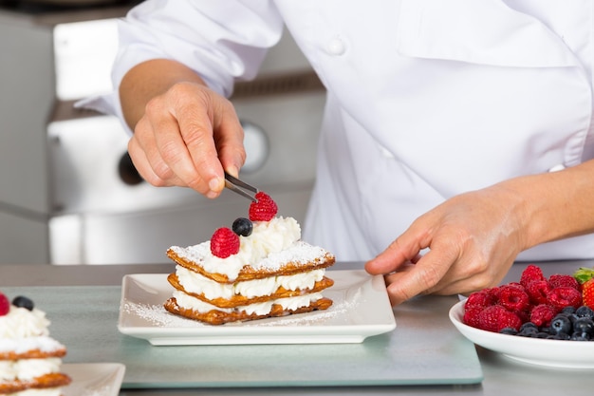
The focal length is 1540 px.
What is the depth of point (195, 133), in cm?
125.6
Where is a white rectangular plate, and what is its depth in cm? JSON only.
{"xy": [296, 329], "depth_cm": 112.3}
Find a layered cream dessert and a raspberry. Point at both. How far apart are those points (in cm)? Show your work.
Layered cream dessert: pixel (250, 275), depth ≈ 120.2 cm
Raspberry: pixel (497, 319), depth ≈ 111.7 cm
Gap across the image ≈ 18.4 cm
Depth gap = 120.2 − 111.7 = 8.5 cm
Distance = √(gap across the image² + depth gap²) = √(18.4² + 8.5²) = 20.3 cm
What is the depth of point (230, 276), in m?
1.20
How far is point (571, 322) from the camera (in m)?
1.10
